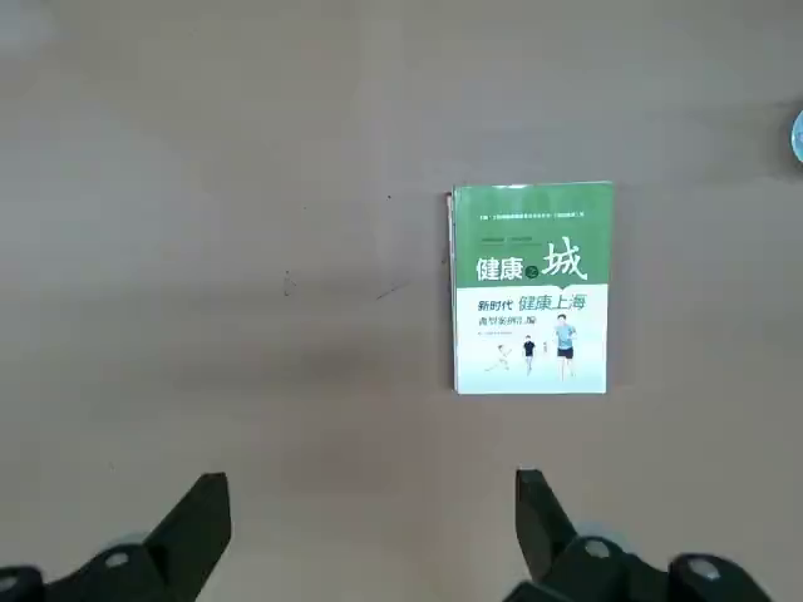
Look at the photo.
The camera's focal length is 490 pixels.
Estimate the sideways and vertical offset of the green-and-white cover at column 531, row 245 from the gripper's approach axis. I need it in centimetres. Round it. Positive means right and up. (15, 7)
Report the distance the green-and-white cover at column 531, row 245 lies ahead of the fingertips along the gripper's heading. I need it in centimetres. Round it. 40
